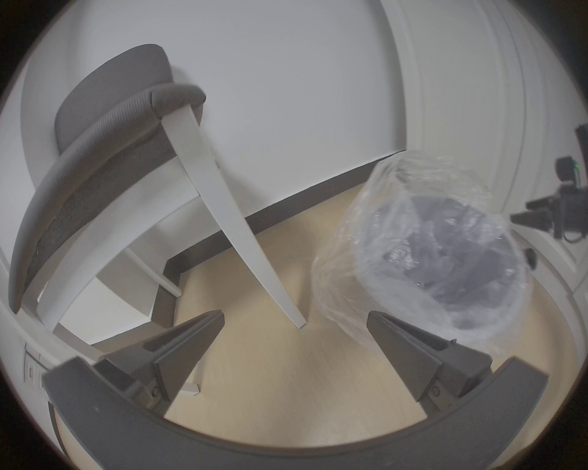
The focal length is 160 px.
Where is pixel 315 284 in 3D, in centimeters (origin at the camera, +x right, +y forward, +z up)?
(5.9, 42.2, -13.3)

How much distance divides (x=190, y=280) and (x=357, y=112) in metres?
0.994

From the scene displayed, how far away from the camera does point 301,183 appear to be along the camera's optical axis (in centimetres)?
63.6

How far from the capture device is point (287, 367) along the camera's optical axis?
280 mm

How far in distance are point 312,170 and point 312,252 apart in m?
0.343

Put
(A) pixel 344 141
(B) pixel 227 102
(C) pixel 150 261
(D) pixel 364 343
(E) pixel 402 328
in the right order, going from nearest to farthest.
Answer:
(E) pixel 402 328 < (D) pixel 364 343 < (B) pixel 227 102 < (C) pixel 150 261 < (A) pixel 344 141

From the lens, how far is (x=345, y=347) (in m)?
0.282

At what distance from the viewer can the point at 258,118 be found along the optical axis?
1.458 feet

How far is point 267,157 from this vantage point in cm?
53.0

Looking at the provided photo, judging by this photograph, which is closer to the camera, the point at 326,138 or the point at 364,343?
the point at 364,343

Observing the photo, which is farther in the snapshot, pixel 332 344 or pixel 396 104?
pixel 396 104

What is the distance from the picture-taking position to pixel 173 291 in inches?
19.28

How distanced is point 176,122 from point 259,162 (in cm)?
48.0

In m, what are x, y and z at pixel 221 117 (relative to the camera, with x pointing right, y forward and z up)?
(-0.227, 0.403, 0.374)

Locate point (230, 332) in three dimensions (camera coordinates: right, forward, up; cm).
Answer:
(-17.1, 37.2, -26.1)

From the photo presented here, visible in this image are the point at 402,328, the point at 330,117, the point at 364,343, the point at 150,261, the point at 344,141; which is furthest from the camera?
the point at 344,141

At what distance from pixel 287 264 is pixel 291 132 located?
1.526ft

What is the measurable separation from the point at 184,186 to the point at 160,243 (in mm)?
596

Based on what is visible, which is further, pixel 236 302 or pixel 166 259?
pixel 166 259

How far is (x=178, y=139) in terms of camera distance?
94 mm

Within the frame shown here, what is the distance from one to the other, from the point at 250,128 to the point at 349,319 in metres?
0.622

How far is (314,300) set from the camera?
0.389 metres

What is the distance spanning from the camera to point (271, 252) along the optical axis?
567 millimetres
